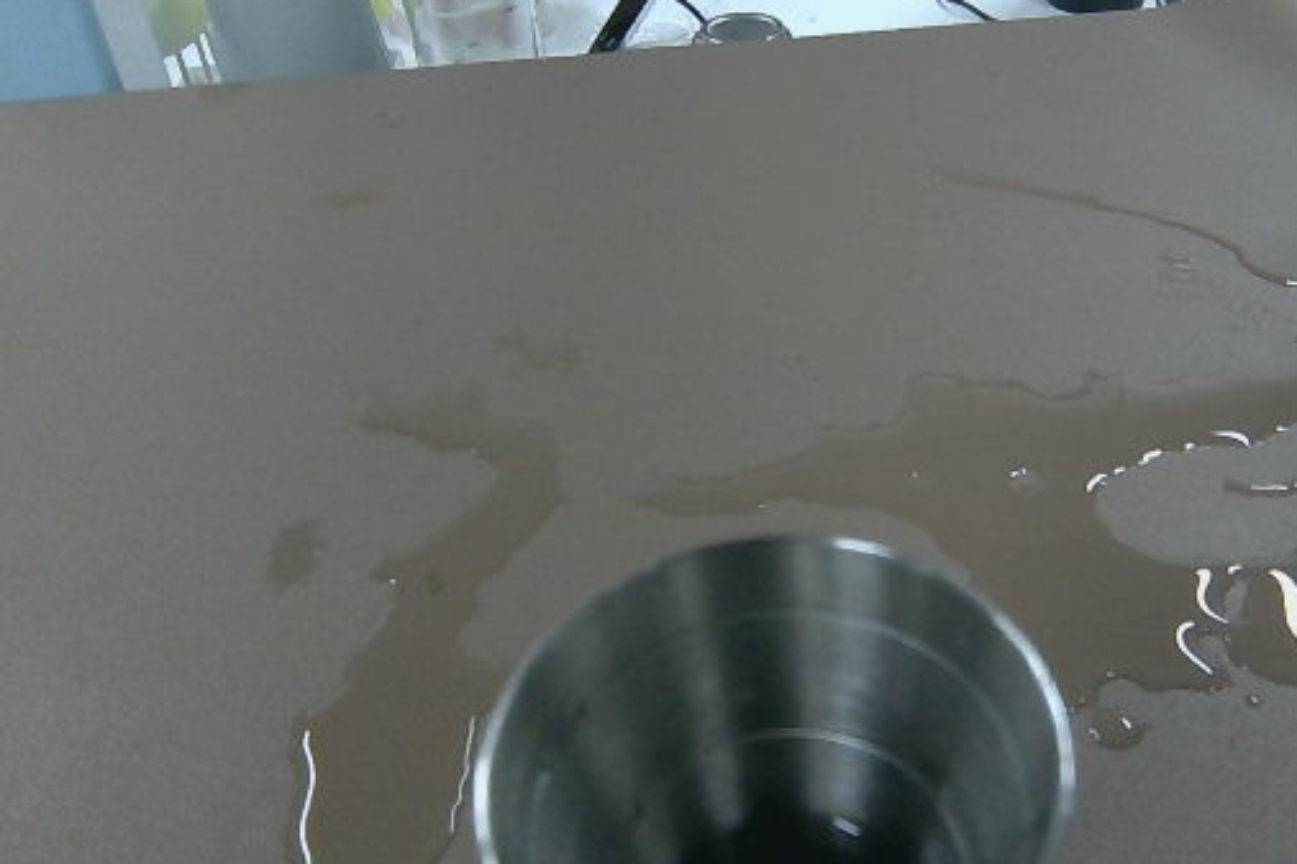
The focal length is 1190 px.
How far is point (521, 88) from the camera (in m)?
0.481
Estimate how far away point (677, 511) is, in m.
0.286
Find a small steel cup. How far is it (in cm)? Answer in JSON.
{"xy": [777, 778], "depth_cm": 12.6}
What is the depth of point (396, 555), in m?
0.276
